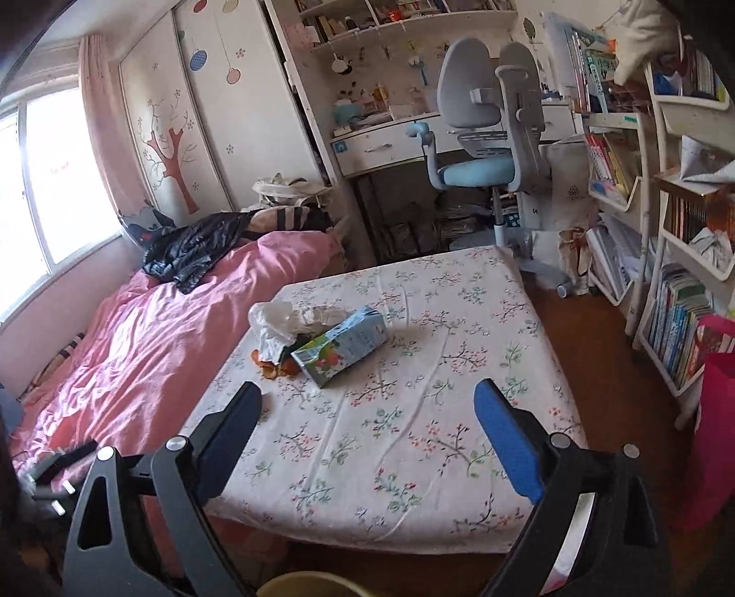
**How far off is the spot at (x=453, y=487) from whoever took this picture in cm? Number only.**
19

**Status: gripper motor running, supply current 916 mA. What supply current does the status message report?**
The status message reports a supply current of 916 mA.

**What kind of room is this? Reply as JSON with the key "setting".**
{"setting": "bedroom"}

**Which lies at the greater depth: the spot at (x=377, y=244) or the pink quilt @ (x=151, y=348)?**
spot at (x=377, y=244)

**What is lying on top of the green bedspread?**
The bedspread is pink, not green, and a shiny black garment is lying on it.

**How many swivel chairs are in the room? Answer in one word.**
One

